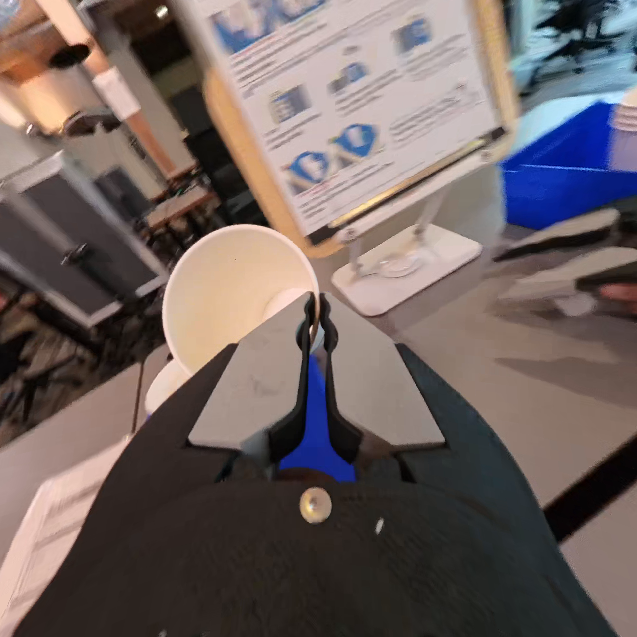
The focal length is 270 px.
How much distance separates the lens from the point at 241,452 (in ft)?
0.205

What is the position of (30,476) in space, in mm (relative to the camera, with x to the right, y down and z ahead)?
(-526, 288, 487)

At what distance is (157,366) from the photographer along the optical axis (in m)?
0.571

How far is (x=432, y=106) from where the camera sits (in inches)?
12.56

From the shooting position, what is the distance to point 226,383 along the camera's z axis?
7.9 centimetres

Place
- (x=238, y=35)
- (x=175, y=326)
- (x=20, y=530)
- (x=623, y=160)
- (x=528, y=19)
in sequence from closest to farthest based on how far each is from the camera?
(x=175, y=326), (x=238, y=35), (x=623, y=160), (x=20, y=530), (x=528, y=19)

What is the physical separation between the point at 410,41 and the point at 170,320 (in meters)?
0.390

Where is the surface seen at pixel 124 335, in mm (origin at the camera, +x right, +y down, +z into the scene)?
(-1822, 157, 2507)

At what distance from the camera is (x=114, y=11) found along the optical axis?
15.298 ft

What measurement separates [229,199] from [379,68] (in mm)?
1650

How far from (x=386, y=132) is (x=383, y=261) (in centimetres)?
21.6

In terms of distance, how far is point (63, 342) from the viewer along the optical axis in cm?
300.1

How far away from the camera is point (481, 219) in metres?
0.487

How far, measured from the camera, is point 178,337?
5.93 inches

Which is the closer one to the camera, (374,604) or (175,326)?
(374,604)

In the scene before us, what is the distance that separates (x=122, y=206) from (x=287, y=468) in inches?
78.62

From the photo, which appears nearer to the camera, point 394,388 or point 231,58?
point 394,388
